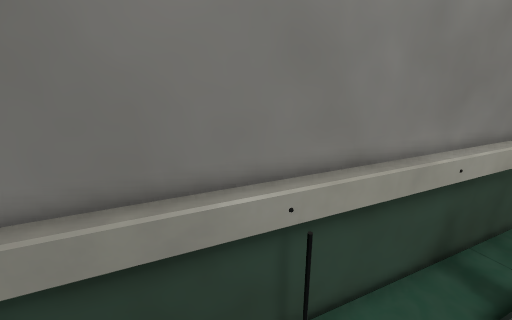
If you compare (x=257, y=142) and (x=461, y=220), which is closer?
(x=257, y=142)

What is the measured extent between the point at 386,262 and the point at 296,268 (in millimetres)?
266

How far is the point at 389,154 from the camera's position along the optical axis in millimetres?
383

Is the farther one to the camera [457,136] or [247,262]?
[457,136]

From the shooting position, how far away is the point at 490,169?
1.464ft

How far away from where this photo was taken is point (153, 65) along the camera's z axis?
21.5 cm

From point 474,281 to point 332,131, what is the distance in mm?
579

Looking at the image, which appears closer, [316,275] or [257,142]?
[257,142]

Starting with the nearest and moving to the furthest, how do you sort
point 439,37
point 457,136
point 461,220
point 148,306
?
point 148,306 < point 439,37 < point 457,136 < point 461,220

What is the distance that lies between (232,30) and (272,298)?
446 millimetres

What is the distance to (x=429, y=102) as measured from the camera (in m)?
0.384

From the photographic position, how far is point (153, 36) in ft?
0.683

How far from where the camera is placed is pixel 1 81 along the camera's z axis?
0.179 meters

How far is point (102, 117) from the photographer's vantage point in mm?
211

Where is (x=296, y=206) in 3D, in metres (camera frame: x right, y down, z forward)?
(0.058, 0.067, 0.278)

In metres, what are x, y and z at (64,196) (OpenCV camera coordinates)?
(-0.215, 0.041, 0.218)

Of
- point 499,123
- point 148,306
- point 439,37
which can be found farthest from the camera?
point 499,123

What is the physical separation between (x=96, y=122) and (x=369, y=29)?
38.9 centimetres

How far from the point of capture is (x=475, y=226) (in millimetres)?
594

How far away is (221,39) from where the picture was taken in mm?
231

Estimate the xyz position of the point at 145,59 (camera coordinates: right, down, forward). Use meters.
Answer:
(-0.120, -0.109, 0.211)

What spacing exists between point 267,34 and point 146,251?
0.299 m

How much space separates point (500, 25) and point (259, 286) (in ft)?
2.318
